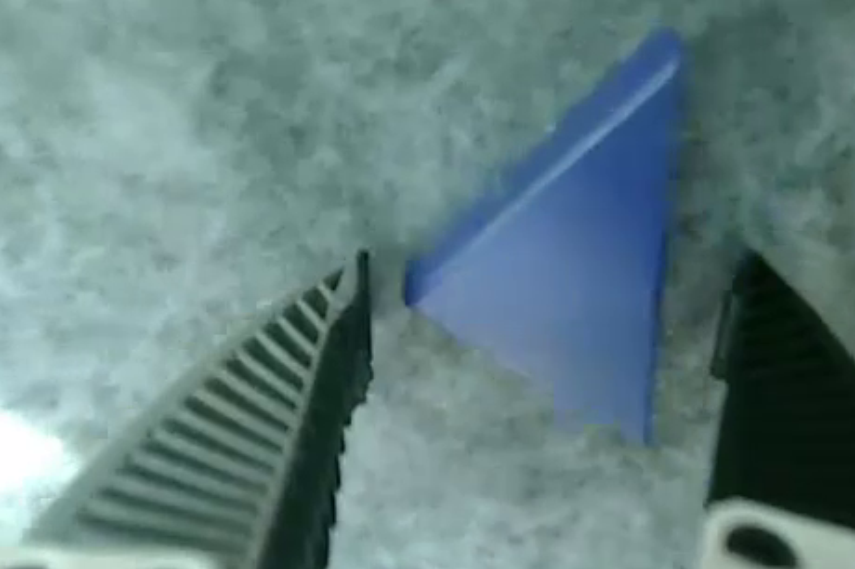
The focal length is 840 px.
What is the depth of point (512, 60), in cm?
12.1
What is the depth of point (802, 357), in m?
0.10
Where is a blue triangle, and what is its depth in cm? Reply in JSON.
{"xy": [567, 246], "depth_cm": 12.0}
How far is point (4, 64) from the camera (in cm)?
12.2
